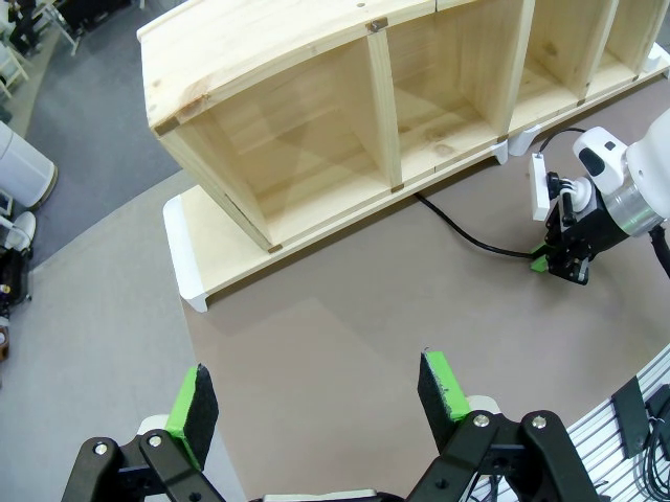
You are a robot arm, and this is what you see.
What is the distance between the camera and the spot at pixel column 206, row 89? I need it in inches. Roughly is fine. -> 11 in or so.
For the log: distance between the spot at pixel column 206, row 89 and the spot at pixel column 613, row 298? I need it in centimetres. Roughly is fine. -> Somewhere around 58 cm.
